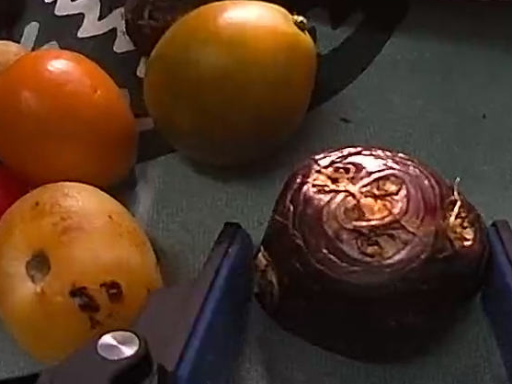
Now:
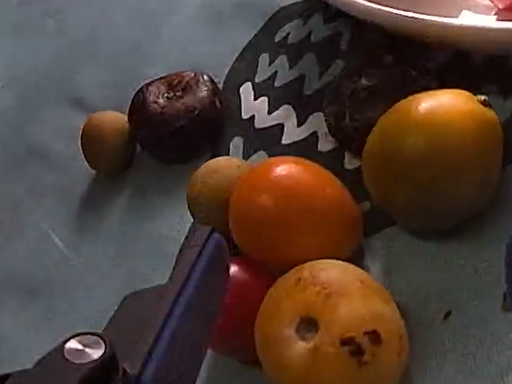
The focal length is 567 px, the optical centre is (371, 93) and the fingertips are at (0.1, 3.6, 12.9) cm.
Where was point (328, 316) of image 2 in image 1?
[62, 256]
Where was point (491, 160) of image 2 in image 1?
[297, 94]
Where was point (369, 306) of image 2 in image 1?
[114, 250]
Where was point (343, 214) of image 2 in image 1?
[112, 129]
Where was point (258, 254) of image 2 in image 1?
[13, 162]
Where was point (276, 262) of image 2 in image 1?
[29, 175]
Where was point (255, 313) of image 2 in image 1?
out of view
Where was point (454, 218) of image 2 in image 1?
[239, 156]
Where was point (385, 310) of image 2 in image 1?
[134, 257]
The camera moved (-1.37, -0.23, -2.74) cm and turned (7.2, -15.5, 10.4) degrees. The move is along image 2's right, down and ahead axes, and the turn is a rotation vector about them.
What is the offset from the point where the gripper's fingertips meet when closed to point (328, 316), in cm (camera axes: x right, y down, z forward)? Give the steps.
Match in image 1: (62, 256)
Lens distortion: too large to triangulate
Depth: about 12.2 cm
Right of the camera: about -1.0 cm
Down from the camera: about 5.1 cm
From the fingertips = (right, down, depth) - fingertips = (-1.0, 5.1, 12.2) - (0.1, 3.6, 12.9) = (-1.1, 1.5, -0.7) cm
If I closed now, would that point be between the fingertips? maybe
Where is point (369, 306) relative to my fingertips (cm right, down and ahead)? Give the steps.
Match in image 1: (114, 250)
Lens distortion: too large to triangulate
Depth: about 12.5 cm
Right of the camera: about 0.0 cm
Down from the camera: about 5.0 cm
From the fingertips = (right, down, depth) - fingertips = (0.0, 5.0, 12.5) - (0.1, 3.6, 12.9) = (-0.1, 1.4, -0.4) cm
If I closed now, would that point be between the fingertips? maybe
